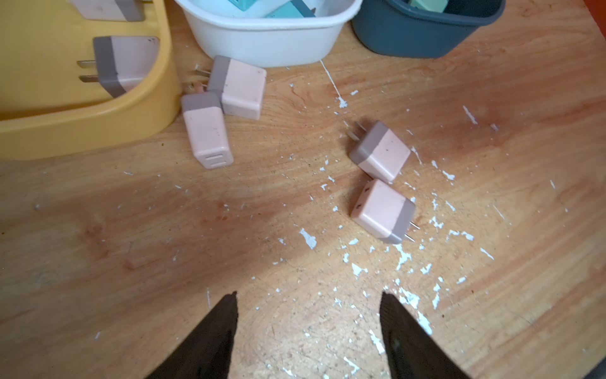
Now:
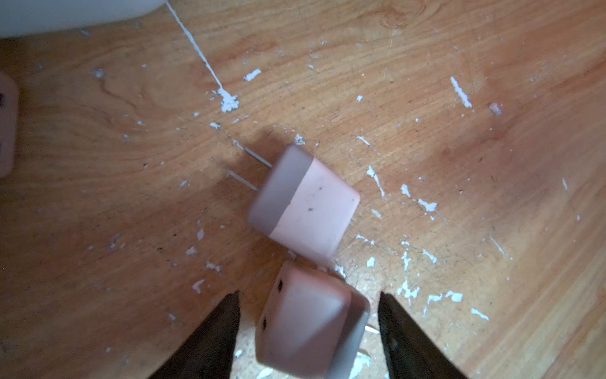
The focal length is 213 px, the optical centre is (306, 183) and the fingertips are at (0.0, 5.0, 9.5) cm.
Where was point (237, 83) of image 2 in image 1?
[347, 95]
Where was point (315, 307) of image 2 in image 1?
[389, 196]
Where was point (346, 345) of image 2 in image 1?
[402, 218]
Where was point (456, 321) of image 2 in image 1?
[469, 252]
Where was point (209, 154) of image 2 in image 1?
[333, 125]
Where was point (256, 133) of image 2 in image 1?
[355, 119]
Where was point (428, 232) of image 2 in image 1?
[449, 191]
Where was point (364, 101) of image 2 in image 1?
[410, 112]
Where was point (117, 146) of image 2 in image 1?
[295, 115]
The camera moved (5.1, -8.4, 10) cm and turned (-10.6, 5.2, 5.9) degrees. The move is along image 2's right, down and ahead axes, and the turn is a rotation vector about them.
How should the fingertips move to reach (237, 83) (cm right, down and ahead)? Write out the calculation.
Match in image 1: (347, 95)
Lens distortion: small
With the camera's turn undone = (347, 95) rotated by (10.6, -5.2, -5.9) degrees = (318, 43)
Disparity in x = 318 - 237 = 81 px
Pixels from centre = 318 - 306 = 12 px
Depth = (focal length * move right - pixels from centre * move ahead) / disparity = (213 * 5.1 - 12 * 10) / 81 = (1086.3 - 120) / 81 = 966.3 / 81 = 11.9 cm
Right of the camera ≈ -3.9 cm
Down from the camera ≈ -5.3 cm
From the fingertips = (right, down, depth) - fingertips = (-3.9, -5.3, 11.9) - (0.0, 5.0, 9.5) = (-3.9, -10.3, 2.4) cm
Between the fingers? no
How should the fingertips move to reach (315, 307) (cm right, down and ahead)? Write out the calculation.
Match in image 1: (389, 196)
Lens distortion: small
With the camera's turn undone = (389, 196) rotated by (10.6, -5.2, -5.9) degrees = (367, 149)
Disparity in y = 149 - 307 = -158 px
Pixels from centre = 149 - 183 = -34 px
Depth = (focal length * move down - pixels from centre * move ahead) / disparity = (213 * (-8.4) - (-34) * 10) / (-158) = (-1789.2 - (-340)) / (-158) = -1449.2 / (-158) = 9.2 cm
Right of the camera ≈ 0.4 cm
Down from the camera ≈ 5.0 cm
From the fingertips = (right, down, depth) - fingertips = (0.4, 5.0, 9.2) - (0.0, 5.0, 9.5) = (0.4, 0.0, -0.3) cm
Between the fingers? yes
